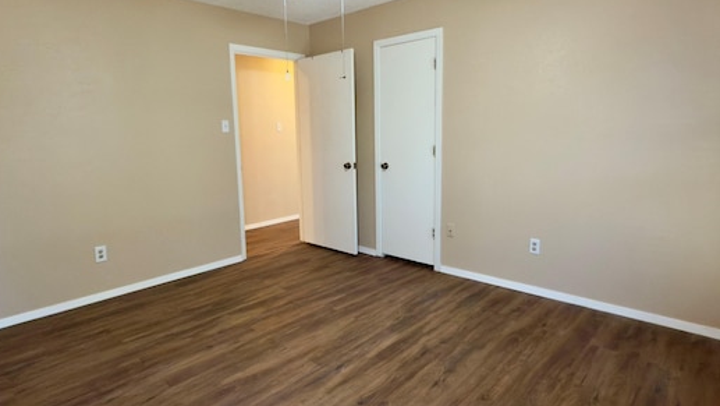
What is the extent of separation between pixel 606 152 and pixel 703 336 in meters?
1.25

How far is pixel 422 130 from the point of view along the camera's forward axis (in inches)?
147

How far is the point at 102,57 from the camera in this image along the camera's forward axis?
3.06 meters

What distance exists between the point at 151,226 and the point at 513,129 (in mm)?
3076

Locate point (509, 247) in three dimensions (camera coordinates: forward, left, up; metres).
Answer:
(3.39, -1.20, -0.36)

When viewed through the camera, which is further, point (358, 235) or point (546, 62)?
point (358, 235)

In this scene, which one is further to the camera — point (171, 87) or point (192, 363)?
point (171, 87)

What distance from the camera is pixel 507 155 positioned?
3274mm

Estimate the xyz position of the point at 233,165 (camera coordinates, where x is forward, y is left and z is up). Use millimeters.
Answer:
(3997, 1246, 371)

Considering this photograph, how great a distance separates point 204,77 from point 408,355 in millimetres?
2917

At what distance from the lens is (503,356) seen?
2446mm

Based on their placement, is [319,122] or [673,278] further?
[319,122]

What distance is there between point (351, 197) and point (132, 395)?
262cm

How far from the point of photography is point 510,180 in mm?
3293

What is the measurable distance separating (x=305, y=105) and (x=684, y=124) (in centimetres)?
324

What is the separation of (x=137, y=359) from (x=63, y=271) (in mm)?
1158

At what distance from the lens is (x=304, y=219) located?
4802mm

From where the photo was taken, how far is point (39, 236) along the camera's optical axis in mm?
2889

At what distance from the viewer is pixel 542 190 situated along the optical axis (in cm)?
314

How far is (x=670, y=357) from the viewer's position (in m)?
2.41

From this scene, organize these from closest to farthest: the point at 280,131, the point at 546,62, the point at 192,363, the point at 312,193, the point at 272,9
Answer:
the point at 192,363 < the point at 546,62 < the point at 272,9 < the point at 312,193 < the point at 280,131

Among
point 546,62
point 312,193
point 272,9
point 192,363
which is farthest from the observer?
point 312,193

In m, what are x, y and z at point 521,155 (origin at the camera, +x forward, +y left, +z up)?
(3.20, -1.23, 0.37)
